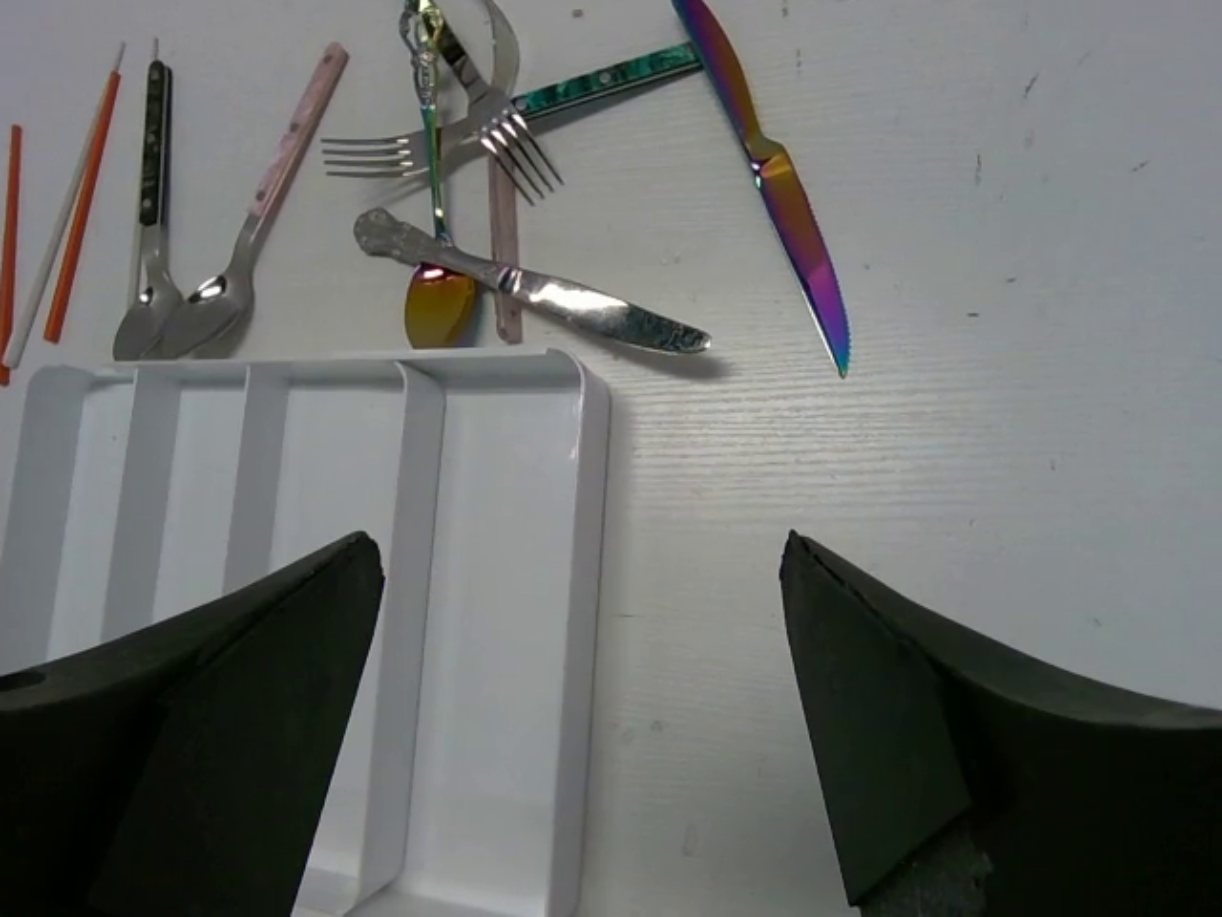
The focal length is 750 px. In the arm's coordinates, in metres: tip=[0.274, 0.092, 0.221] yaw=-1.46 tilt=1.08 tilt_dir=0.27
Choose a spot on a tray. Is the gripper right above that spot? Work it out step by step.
Tray: at (596, 478)
Going straight down, the gripper lands at: (730, 579)
Offset right in the image ≈ -0.062 m
Offset up in the image ≈ 0.048 m
Image right, in the arm's axes = (cos(yaw), sin(yaw)) = (cos(-1.46), sin(-1.46)) = (0.111, -0.994)
Image up, in the arm's axes = (-sin(yaw), cos(yaw)) = (0.994, 0.111)
Move = offset right * image right + offset up * image up = -0.062 * (0.111, -0.994) + 0.048 * (0.994, 0.111) = (0.041, 0.067) m
New position = tip + move = (0.274, 0.092) + (0.041, 0.067) = (0.315, 0.159) m
Length of the move = sqrt(0.041^2 + 0.067^2) = 0.079 m
Lined up (within 0.02 m)? 0.079 >= 0.02, so no
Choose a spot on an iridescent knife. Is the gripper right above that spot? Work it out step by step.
Iridescent knife: at (793, 230)
Going straight down, the gripper lands at: (730, 579)
Offset right in the image ≈ 0.034 m
Offset up in the image ≈ 0.165 m
Image right, in the arm's axes = (cos(yaw), sin(yaw)) = (cos(-1.46), sin(-1.46)) = (0.111, -0.994)
Image up, in the arm's axes = (-sin(yaw), cos(yaw)) = (0.994, 0.111)
Move = offset right * image right + offset up * image up = 0.034 * (0.111, -0.994) + 0.165 * (0.994, 0.111) = (0.168, -0.015) m
New position = tip + move = (0.274, 0.092) + (0.168, -0.015) = (0.442, 0.077) m
Length of the move = sqrt(0.168^2 + (-0.015)^2) = 0.169 m
Lined up (within 0.02 m)? 0.169 >= 0.02, so no
